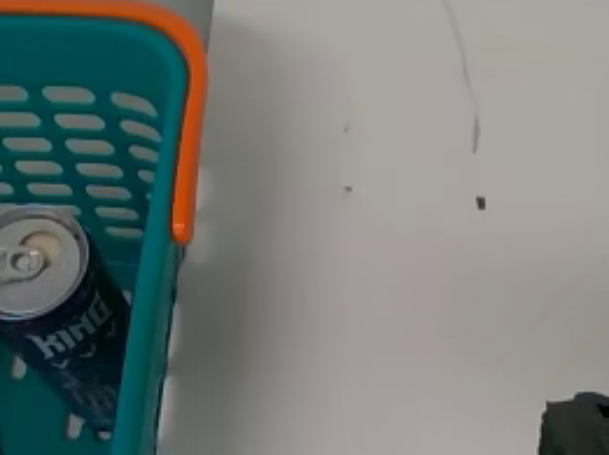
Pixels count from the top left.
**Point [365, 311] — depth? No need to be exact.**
It's roughly 38 centimeters from the lens.

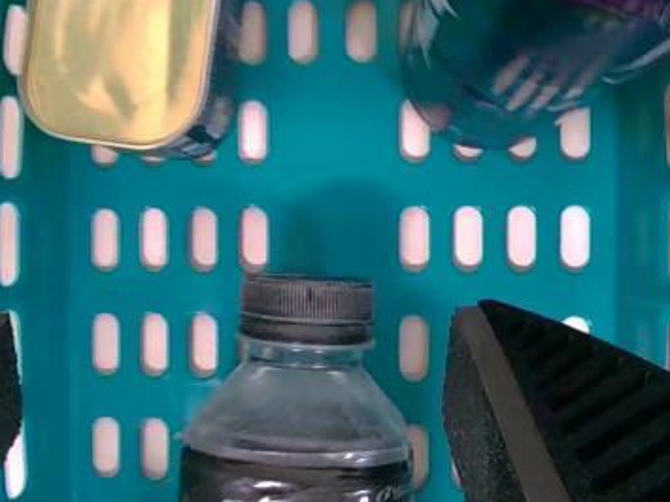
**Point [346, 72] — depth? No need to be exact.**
It's roughly 26 centimeters from the lens.

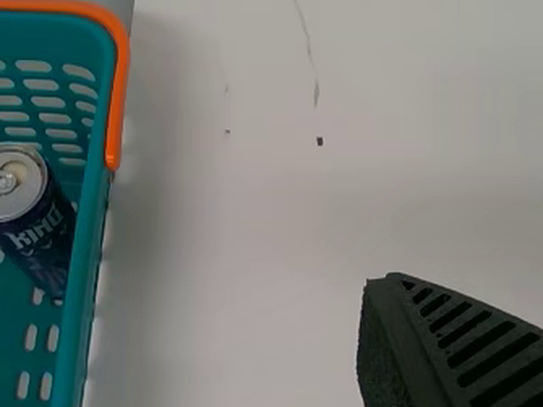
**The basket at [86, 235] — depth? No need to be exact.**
It's roughly 30 centimeters from the lens.

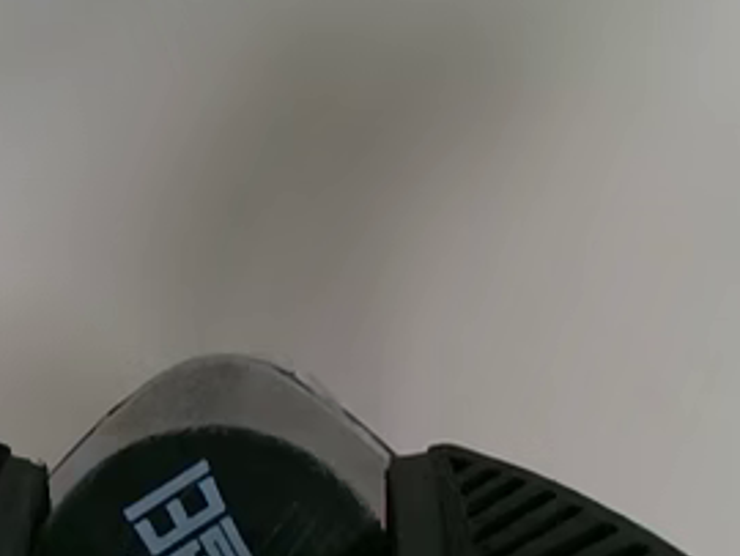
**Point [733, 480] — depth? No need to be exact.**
It's roughly 29 centimeters from the lens.

